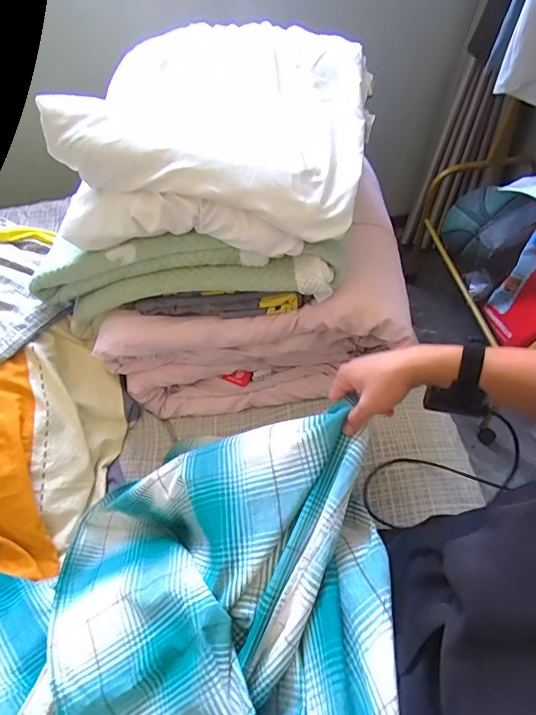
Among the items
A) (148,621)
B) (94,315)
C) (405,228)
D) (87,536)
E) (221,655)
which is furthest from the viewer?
(405,228)

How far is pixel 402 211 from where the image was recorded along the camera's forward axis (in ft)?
4.670

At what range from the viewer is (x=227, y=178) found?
548 millimetres

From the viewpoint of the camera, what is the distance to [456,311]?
1.331 metres

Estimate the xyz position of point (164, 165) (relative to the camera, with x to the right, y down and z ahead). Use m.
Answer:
(-0.136, -0.253, 0.572)

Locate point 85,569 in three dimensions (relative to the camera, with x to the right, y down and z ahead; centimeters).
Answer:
(-25.2, 29.2, 59.9)

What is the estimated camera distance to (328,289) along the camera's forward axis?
650mm

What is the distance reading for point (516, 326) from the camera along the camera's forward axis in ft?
3.329

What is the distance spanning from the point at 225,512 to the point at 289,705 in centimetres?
19.9

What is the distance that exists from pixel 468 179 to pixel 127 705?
4.002 feet

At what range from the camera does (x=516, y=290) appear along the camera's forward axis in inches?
38.59

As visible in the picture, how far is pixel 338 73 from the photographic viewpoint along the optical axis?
64.1 centimetres

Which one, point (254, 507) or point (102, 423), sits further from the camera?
point (102, 423)

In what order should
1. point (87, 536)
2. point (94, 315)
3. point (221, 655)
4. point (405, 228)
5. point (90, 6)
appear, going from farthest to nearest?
point (405, 228)
point (90, 6)
point (94, 315)
point (87, 536)
point (221, 655)

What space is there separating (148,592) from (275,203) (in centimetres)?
50.3

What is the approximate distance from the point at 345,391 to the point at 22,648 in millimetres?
527

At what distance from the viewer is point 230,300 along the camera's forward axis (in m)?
0.688

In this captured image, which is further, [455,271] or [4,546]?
[455,271]

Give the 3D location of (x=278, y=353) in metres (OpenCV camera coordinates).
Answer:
(0.017, -0.006, 0.722)

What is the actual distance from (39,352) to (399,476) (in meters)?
0.640

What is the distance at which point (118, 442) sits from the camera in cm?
78.0

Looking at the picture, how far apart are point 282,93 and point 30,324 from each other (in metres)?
0.565

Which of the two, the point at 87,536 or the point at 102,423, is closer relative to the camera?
the point at 87,536
